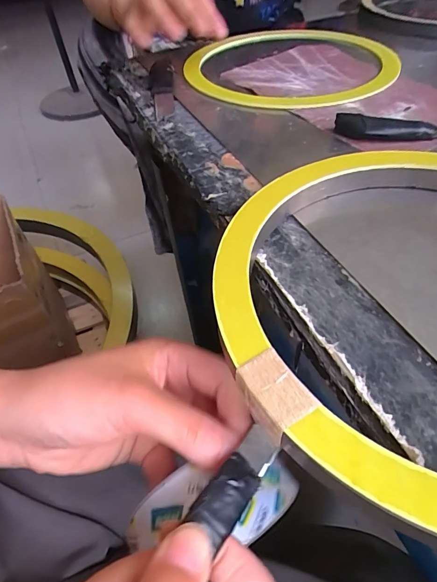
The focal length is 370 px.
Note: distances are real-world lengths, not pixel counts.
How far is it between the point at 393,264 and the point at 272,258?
0.067 meters

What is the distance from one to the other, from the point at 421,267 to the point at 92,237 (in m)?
0.915

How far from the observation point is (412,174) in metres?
0.246

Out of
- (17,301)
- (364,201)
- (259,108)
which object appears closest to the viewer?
(364,201)

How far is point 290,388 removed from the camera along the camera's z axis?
0.143 metres

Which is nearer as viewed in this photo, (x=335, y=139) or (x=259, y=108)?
(x=335, y=139)

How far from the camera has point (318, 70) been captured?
0.381 meters

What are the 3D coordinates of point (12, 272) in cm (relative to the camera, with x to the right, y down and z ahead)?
(-46.8, -4.2, 85.1)

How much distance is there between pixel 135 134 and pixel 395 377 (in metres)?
0.556

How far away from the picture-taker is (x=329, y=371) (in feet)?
0.559

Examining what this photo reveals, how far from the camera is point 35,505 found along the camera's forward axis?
0.305 m

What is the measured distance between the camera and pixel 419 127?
283mm

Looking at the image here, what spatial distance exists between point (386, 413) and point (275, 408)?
52 millimetres

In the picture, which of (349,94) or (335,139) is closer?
(335,139)

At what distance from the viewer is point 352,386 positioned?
0.535ft

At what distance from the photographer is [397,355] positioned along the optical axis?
171 millimetres

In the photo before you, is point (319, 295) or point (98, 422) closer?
point (98, 422)

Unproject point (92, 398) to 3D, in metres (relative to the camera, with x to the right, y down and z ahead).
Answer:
(-0.056, 0.048, 0.166)

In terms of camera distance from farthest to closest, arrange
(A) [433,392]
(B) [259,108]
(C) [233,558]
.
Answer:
(B) [259,108] > (A) [433,392] > (C) [233,558]

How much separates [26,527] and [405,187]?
15.08 inches

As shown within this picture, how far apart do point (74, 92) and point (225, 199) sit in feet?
6.545

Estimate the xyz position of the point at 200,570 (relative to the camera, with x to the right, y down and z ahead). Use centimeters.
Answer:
(-0.6, 9.1, 11.9)

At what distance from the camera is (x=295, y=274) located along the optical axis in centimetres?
20.9
